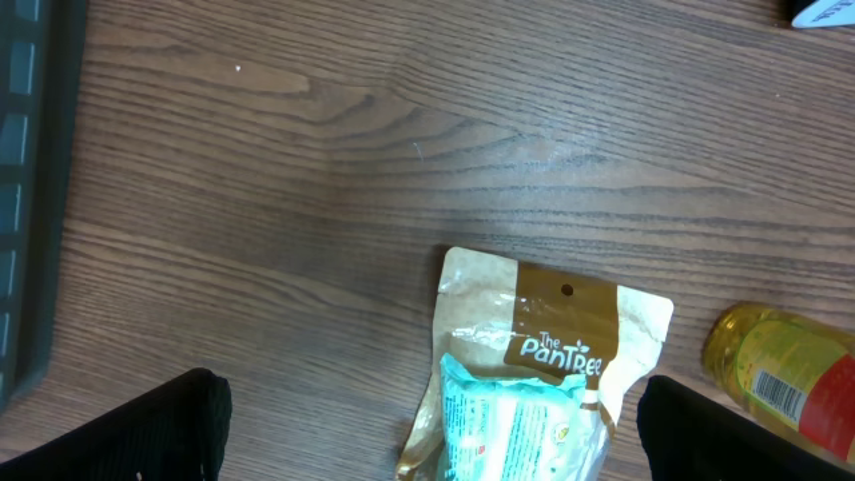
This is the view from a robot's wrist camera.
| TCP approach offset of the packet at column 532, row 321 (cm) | 13 |
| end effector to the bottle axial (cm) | 11 |
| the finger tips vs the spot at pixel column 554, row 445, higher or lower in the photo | higher |
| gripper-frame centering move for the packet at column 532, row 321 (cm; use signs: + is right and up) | 6, -8 |
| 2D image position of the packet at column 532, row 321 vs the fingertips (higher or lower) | higher |
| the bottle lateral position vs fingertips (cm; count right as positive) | 19 |
